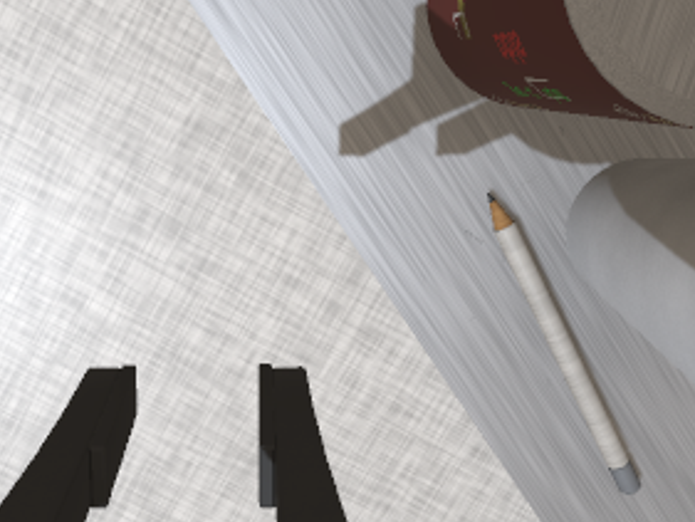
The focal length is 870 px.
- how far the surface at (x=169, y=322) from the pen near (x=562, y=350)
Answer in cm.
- approx 12.9 cm
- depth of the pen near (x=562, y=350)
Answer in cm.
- Roughly 29.1 cm.
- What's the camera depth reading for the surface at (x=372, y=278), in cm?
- Roughly 28.8 cm.
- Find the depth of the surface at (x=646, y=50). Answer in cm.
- Roughly 15.6 cm.
